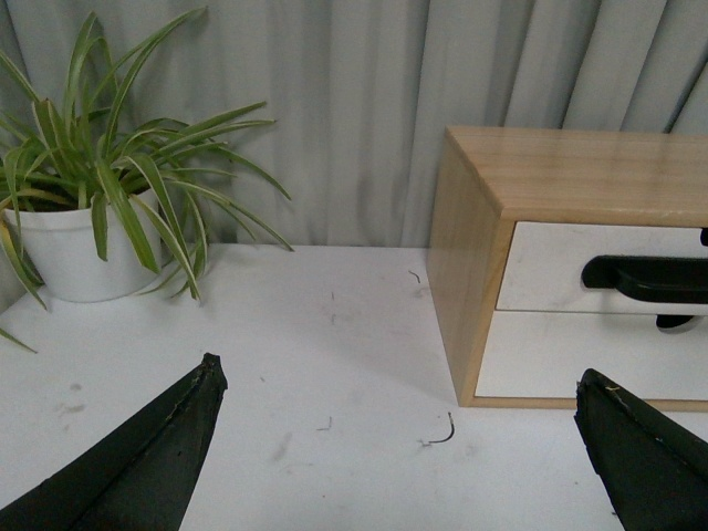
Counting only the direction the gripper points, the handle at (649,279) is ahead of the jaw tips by 200 mm.
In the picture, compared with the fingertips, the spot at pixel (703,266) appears higher.
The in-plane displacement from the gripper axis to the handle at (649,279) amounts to 211 mm right and 97 mm down.
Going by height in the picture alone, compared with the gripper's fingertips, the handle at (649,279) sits higher.
